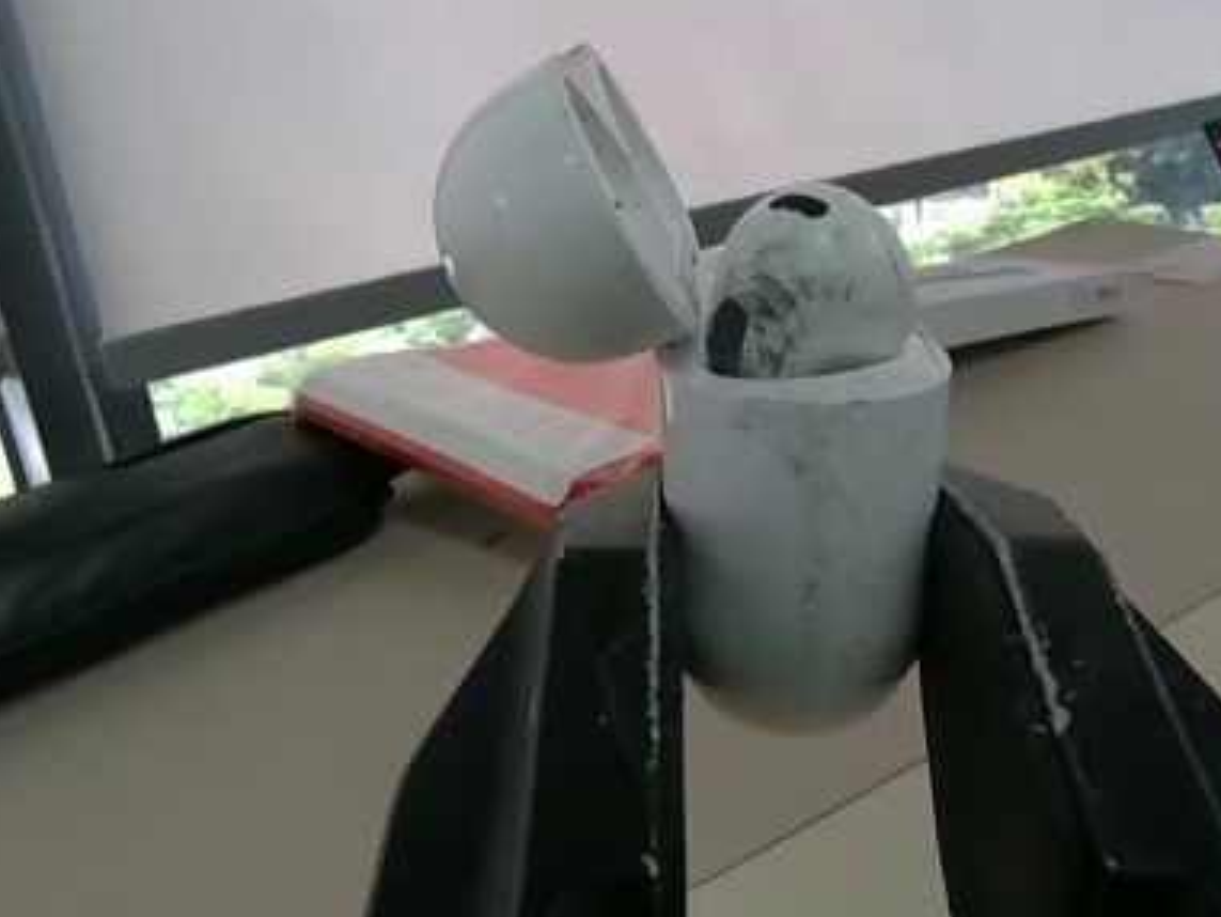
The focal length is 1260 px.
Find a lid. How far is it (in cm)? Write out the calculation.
Pixel: (568, 245)
Edge pixels: (494, 97), (623, 355)
Span in the image = sqrt((623 - 494)^2 + (355 - 97)^2) = 288 px
Actual span: about 1.9 cm
Depth = focal length * actual span / span in the image = 1260 * 1.9 / 288 = 8.3 cm
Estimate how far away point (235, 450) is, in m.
0.473
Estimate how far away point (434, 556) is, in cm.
44.9
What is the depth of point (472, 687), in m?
0.074
